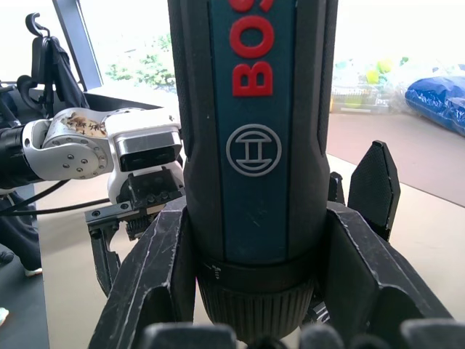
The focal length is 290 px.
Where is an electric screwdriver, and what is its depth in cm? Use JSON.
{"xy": [254, 59], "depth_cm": 5.8}
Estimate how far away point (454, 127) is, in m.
0.43
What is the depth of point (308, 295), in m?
0.08
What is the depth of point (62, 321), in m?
0.21
